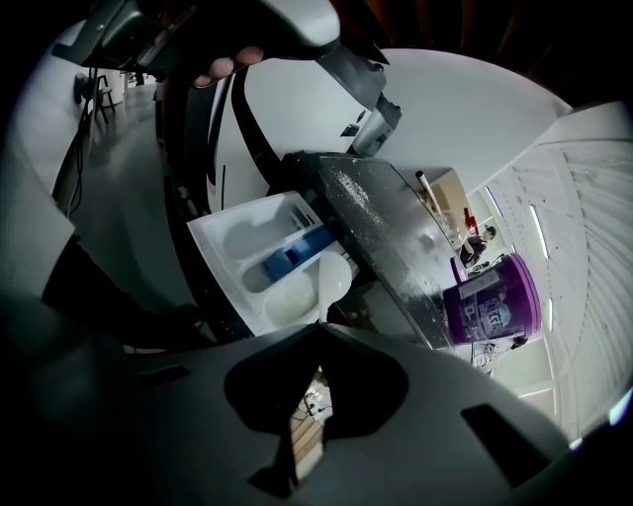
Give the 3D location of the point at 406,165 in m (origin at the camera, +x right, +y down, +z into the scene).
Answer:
(0.792, -0.781, 1.153)

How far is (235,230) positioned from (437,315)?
31.7 centimetres

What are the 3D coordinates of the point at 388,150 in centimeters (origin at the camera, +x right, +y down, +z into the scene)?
(63.0, -93.2, 117.3)

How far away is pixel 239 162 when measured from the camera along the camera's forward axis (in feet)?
1.386

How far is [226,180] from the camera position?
490mm

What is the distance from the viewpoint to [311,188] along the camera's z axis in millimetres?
183

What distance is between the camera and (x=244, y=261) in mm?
144

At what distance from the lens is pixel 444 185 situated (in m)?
0.952

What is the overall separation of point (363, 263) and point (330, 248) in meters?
0.055

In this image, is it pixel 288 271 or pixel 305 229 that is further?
pixel 305 229

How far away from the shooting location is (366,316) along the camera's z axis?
0.638 ft

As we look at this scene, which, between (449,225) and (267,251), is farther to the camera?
(449,225)

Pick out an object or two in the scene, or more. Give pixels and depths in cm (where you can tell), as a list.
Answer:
- detergent drawer (213, 232): 13.6 cm
- purple tub (490, 296)
- white scoop (330, 280): 12.2 cm
- blue insert (296, 253): 19.5 cm

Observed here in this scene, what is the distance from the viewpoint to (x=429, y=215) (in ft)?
1.564

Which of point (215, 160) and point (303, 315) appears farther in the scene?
point (215, 160)

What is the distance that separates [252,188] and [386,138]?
1104 millimetres

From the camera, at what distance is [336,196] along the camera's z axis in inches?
7.44

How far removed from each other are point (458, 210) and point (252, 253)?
1.522m
